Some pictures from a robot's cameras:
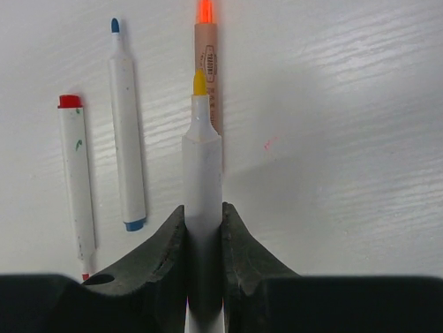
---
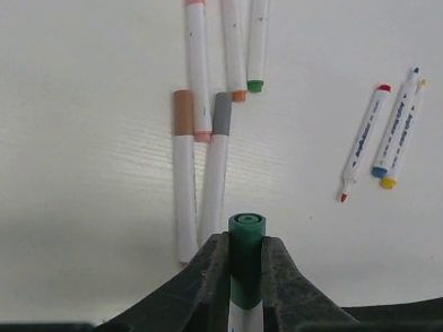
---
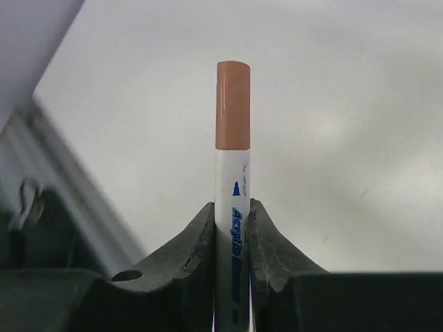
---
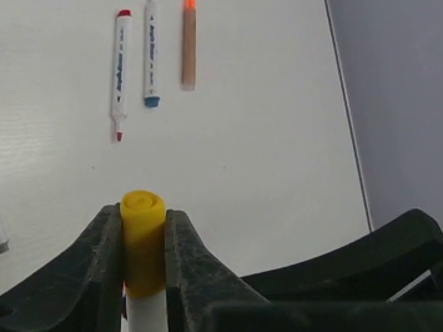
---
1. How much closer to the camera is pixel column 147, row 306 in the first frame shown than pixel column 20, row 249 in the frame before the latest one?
33.1 cm
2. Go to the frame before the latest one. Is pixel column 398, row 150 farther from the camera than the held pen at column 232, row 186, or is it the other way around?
Pixel column 398, row 150
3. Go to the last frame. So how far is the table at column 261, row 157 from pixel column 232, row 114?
6.1 cm
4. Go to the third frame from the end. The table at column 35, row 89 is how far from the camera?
27.0 cm
